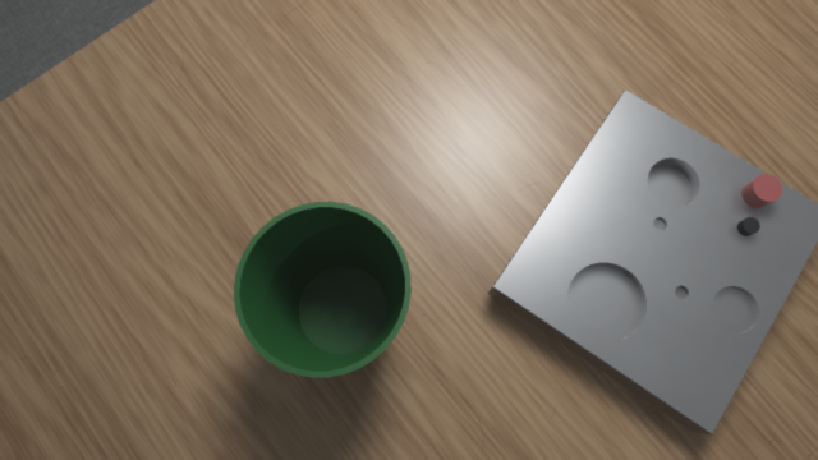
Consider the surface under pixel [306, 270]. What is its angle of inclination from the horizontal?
81°
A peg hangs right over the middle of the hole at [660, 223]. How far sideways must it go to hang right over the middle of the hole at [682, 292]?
4.4 centimeters
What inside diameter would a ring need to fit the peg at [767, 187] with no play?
1.8 centimeters
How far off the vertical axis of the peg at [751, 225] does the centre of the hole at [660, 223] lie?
5.2 centimeters
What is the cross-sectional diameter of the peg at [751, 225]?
1.0 centimeters
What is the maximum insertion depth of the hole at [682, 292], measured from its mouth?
0.5 centimeters
